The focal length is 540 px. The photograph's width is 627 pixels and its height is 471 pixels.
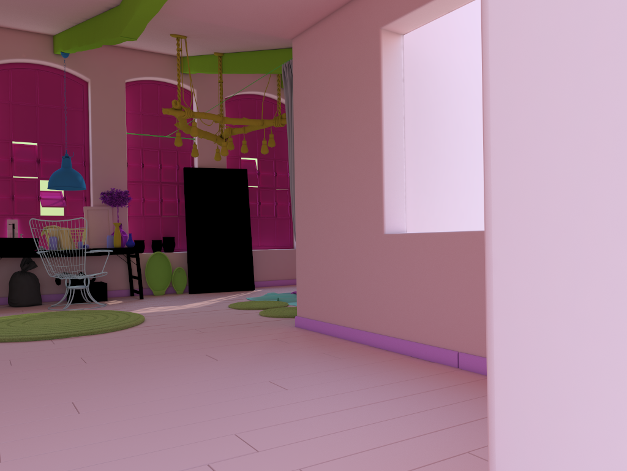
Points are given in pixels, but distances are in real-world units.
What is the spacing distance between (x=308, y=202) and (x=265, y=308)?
2.15 metres

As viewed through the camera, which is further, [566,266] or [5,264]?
[5,264]

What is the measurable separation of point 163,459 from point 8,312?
5.99m

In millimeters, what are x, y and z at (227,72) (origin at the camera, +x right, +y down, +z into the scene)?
(-1233, -2428, 7779)

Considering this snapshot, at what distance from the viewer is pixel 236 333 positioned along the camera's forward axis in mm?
5198

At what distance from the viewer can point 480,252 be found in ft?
11.5

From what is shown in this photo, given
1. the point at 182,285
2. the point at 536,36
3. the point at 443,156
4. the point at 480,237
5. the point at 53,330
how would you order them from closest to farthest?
the point at 536,36 → the point at 480,237 → the point at 443,156 → the point at 53,330 → the point at 182,285

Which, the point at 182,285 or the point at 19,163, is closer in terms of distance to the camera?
the point at 19,163

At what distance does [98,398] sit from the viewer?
312cm

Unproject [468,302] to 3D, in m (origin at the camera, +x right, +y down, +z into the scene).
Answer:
(1.03, 0.40, 3.61)

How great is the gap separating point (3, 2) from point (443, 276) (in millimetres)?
5042

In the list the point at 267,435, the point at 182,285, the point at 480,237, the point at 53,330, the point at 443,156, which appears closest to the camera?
the point at 267,435

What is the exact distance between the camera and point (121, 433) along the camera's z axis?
255 centimetres

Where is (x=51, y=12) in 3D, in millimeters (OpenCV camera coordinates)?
(-2765, -2418, 5737)

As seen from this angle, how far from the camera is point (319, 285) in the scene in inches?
204

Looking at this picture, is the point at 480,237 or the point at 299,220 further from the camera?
the point at 299,220

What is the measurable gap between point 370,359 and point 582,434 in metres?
3.46

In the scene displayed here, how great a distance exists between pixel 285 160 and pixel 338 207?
20.3 feet

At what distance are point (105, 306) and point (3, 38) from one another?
4.32 m

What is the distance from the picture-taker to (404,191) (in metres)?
4.47

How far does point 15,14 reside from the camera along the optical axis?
6296 mm

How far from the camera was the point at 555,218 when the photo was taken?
0.63 m

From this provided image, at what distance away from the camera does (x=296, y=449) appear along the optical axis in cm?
231
